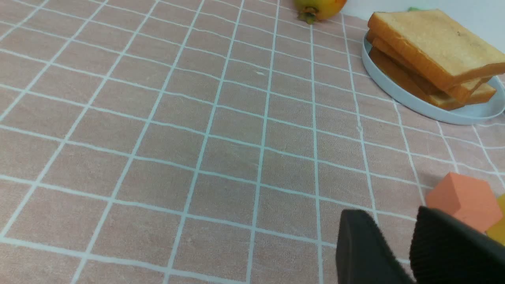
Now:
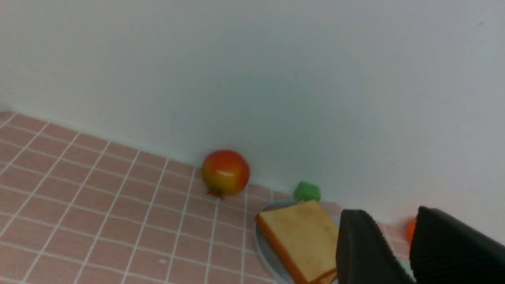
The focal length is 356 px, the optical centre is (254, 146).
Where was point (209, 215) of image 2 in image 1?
[304, 38]
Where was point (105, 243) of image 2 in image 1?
[193, 51]
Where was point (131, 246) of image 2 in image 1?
[223, 57]
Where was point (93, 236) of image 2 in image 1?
[178, 45]
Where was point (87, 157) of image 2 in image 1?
out of view
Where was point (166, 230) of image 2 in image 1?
[259, 46]
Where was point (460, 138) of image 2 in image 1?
out of view
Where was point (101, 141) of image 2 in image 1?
out of view
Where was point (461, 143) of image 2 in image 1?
out of view
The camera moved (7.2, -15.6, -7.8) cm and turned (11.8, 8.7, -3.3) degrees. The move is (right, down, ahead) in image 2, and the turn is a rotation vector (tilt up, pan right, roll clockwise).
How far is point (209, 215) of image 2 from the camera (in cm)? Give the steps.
In image 1: (304, 38)
Lens distortion: small
Without the rotation = (304, 38) rotated by (-11.8, -8.7, 3.3) degrees = (252, 117)
Disparity in y = 117 - 215 = -98 px
Pixels from centre = 117 - 146 = -29 px
Depth = (focal length × move down - pixels from centre × move ahead) / disparity = (356 × (-15.6) - (-29) × (-7.8)) / (-98) = (-5553.6 - 226.2) / (-98) = -5779.8 / (-98) = 59.0 cm
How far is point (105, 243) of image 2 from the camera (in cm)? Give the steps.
In image 1: (193, 51)
Lens distortion: small
Without the rotation = (193, 51) rotated by (-11.8, -8.7, 3.3) degrees = (142, 120)
Disparity in y = 120 - 243 = -123 px
Pixels from centre = 120 - 146 = -26 px
Depth = (focal length × move down - pixels from centre × move ahead) / disparity = (356 × (-15.6) - (-26) × (-7.8)) / (-123) = (-5553.6 - 202.8) / (-123) = -5756.4 / (-123) = 46.8 cm
